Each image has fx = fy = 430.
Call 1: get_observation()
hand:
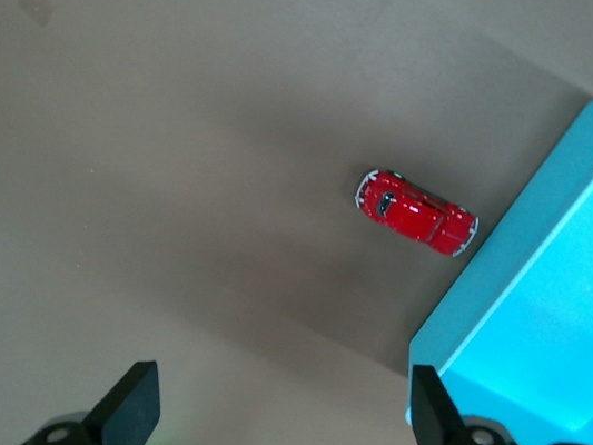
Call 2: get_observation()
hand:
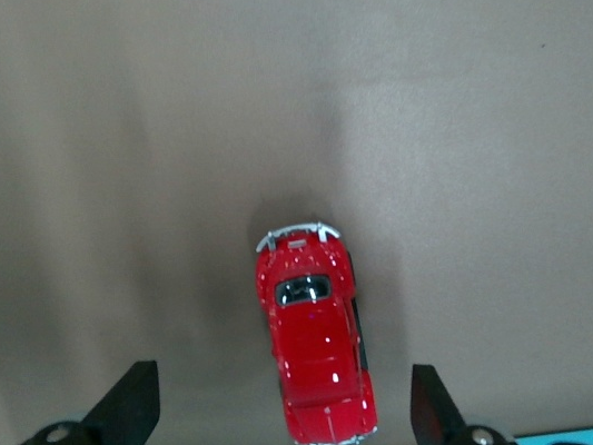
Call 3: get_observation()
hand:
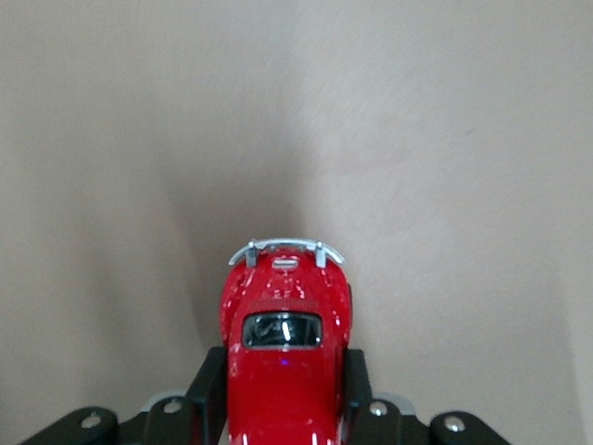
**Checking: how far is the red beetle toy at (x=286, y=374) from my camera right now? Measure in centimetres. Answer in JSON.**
{"result_cm": 13.1}

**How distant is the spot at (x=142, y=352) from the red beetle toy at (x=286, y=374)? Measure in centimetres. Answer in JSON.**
{"result_cm": 10.7}

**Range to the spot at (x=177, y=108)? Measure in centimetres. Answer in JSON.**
{"result_cm": 19.7}

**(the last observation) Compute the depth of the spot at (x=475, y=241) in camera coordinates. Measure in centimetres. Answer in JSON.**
{"result_cm": 20.6}

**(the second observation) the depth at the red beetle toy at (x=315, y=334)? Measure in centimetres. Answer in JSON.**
{"result_cm": 18.6}

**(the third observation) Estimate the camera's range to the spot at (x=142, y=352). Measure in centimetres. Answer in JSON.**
{"result_cm": 20.9}

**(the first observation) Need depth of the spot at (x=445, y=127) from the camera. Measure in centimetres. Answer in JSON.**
{"result_cm": 37.8}

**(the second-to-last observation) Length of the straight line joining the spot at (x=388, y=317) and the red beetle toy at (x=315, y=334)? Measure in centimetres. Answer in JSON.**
{"result_cm": 5.1}

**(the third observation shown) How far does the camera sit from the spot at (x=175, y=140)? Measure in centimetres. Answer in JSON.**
{"result_cm": 19.8}

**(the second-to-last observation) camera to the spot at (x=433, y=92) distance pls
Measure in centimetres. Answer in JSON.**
{"result_cm": 19.7}

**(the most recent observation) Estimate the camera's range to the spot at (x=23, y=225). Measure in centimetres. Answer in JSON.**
{"result_cm": 20.1}

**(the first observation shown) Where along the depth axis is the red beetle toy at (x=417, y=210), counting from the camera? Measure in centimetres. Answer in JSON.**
{"result_cm": 37.2}

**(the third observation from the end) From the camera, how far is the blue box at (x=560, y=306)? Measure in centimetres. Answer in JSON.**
{"result_cm": 42.0}

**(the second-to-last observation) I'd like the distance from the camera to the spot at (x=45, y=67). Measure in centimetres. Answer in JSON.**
{"result_cm": 20.5}

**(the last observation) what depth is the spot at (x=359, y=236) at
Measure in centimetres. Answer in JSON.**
{"result_cm": 20.5}

